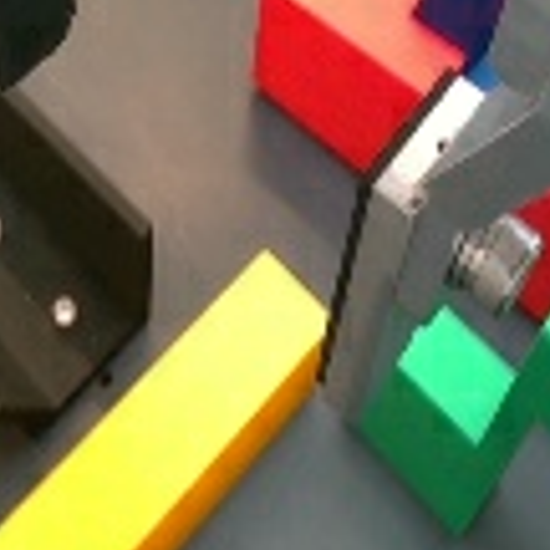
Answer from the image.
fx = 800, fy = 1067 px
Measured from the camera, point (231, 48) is 45 cm away.
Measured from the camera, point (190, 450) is 29 cm away.
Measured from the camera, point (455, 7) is 38 cm away.
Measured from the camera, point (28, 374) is 33 cm away.
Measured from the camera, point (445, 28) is 38 cm away.
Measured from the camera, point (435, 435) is 31 cm away.
